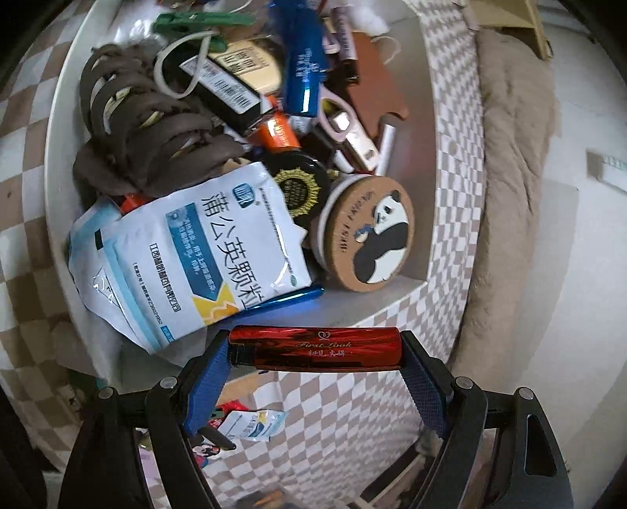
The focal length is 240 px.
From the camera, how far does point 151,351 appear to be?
0.308 ft

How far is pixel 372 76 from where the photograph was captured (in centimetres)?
14.1

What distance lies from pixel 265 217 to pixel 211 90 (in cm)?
6.9

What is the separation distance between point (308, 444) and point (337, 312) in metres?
0.37

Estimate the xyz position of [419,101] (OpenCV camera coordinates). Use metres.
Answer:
(0.098, -0.159, 0.173)

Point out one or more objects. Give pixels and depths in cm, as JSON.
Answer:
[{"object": "panda-lid tin", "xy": [370, 234], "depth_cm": 18.1}, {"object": "red metallic tube", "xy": [317, 348], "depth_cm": 10.2}]

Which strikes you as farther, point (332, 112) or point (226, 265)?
point (332, 112)

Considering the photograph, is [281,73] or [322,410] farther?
[322,410]

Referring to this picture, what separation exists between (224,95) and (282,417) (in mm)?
354

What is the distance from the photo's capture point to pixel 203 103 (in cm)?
8.3

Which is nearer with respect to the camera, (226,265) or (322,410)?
(226,265)

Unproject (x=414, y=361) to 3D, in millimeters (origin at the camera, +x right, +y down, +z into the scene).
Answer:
(40, 38, 89)

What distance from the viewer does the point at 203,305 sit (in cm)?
9.8

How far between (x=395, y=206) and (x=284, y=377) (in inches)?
9.52

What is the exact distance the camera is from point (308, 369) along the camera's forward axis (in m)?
0.10

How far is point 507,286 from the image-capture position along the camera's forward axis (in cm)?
65.1

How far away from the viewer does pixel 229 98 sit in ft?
0.28

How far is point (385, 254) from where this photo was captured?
19.9 cm
